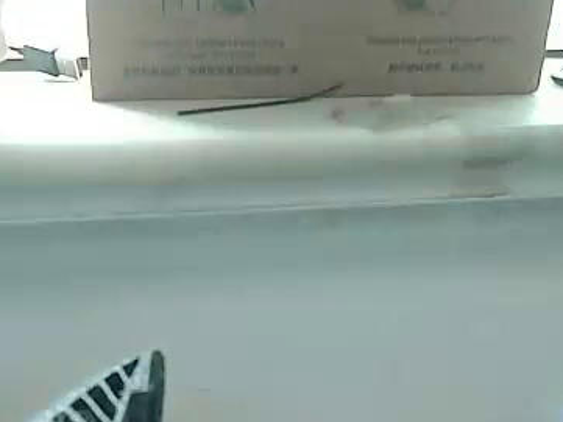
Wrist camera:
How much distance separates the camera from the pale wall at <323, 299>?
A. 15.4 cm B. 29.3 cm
B. 29.3 cm
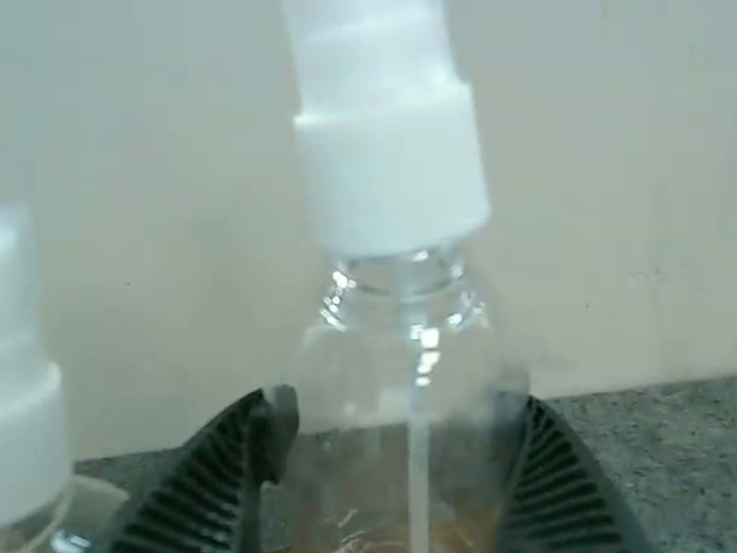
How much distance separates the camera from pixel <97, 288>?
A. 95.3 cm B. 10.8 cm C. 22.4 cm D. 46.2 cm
C. 22.4 cm
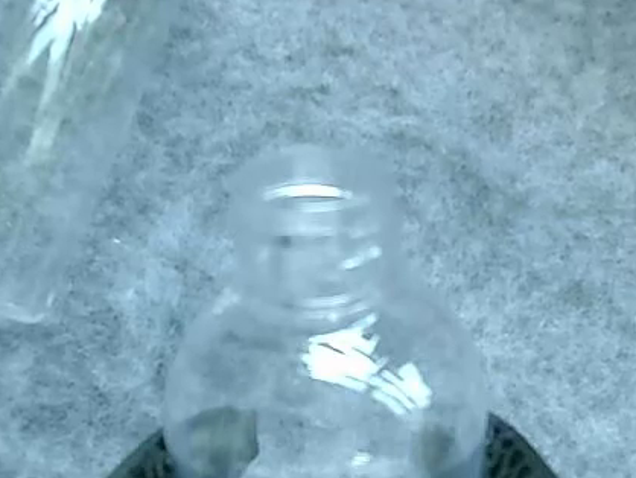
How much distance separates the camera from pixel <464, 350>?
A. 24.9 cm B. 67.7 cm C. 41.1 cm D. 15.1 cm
D. 15.1 cm
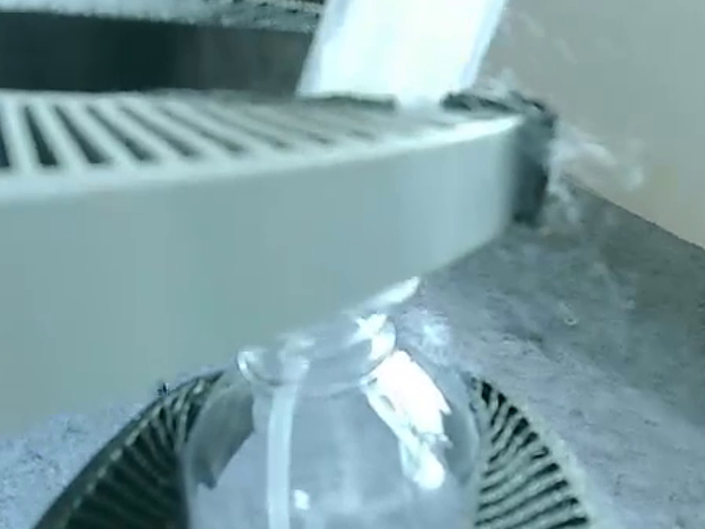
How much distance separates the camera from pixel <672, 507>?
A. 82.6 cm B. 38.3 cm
B. 38.3 cm
